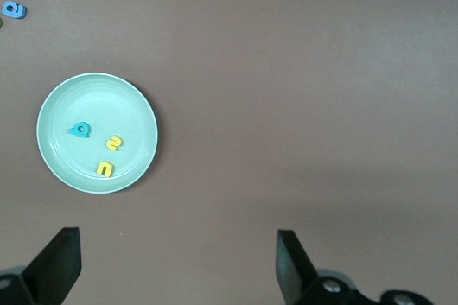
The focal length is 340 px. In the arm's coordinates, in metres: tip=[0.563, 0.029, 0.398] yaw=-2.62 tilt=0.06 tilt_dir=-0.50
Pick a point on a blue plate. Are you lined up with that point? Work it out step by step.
Blue plate: pixel (104, 101)
Going straight down, the gripper lands at: (201, 134)
Offset right in the picture ≈ -0.163 m
Offset up in the picture ≈ 0.058 m
Picture right, in the arm's axes = (cos(yaw), sin(yaw)) = (cos(-2.62), sin(-2.62)) = (-0.867, -0.498)
Picture up, in the arm's axes = (-sin(yaw), cos(yaw)) = (0.498, -0.867)
Move = offset right * picture right + offset up * picture up = -0.163 * (-0.867, -0.498) + 0.058 * (0.498, -0.867) = (0.170, 0.031) m
New position = tip + move = (0.563, 0.029) + (0.170, 0.031) = (0.733, 0.060) m
Length of the move = sqrt(0.170^2 + 0.031^2) = 0.173 m
Lined up (within 0.02 m)? 0.173 >= 0.02, so no
